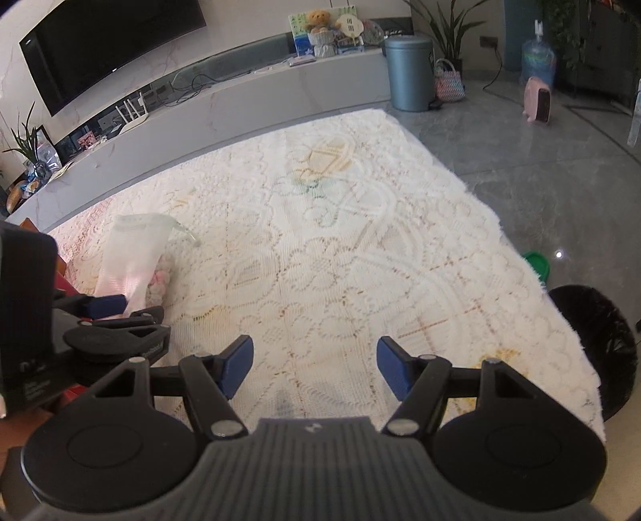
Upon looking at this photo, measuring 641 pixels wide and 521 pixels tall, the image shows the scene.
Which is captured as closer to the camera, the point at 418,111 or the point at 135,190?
the point at 135,190

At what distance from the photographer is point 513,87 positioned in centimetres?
142.5

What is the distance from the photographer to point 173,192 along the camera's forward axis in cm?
41.2

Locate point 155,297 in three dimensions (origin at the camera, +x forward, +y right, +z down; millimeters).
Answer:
(251, -149, 24)

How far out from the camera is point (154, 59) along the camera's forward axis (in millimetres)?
1225

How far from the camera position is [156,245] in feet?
0.890

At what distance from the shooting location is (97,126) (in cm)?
142.4

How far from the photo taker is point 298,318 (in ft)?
0.764

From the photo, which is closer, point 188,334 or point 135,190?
point 188,334

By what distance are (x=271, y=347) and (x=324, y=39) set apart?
164.1cm

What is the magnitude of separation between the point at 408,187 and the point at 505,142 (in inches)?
43.54

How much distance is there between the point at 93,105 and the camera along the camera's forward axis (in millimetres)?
1302

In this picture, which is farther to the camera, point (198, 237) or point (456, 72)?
point (456, 72)

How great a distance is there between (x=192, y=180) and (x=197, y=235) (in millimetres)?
141

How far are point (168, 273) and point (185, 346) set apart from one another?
0.289 feet

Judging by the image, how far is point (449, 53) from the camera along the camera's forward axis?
1.250 meters

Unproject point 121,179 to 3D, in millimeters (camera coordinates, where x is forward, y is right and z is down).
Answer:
(1526, -1215, -573)
